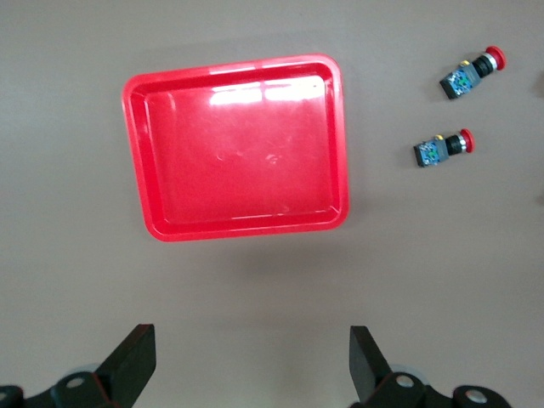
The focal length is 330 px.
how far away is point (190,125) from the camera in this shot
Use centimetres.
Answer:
About 53.0 centimetres
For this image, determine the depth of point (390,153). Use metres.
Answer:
About 0.523 metres
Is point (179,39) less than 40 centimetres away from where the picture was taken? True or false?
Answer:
False
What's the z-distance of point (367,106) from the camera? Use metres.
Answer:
About 0.510 metres
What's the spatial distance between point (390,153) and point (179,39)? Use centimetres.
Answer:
About 37.4 centimetres
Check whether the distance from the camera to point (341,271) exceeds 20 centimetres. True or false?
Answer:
True
